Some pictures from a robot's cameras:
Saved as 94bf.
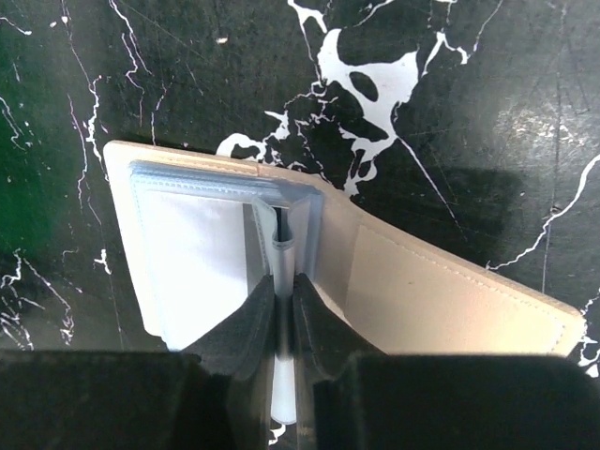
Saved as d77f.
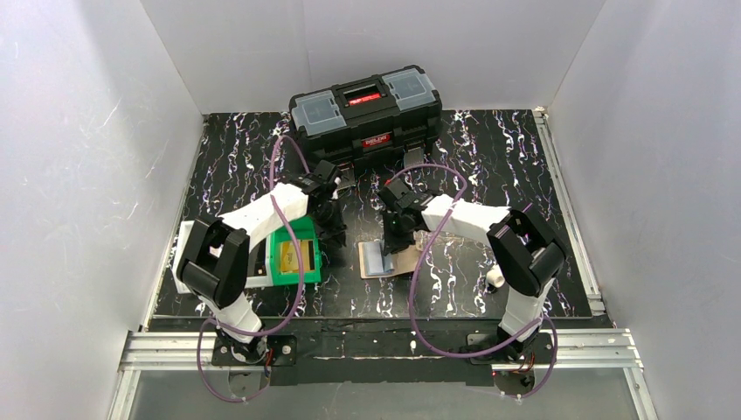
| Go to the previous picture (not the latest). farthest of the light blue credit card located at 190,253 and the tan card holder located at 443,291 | light blue credit card |
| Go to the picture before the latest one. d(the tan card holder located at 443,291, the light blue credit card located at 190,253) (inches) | 3.6 |
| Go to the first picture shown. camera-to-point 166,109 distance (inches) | 5.3 |
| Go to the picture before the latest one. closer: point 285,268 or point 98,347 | point 285,268 |
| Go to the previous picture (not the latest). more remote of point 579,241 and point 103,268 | point 103,268 |
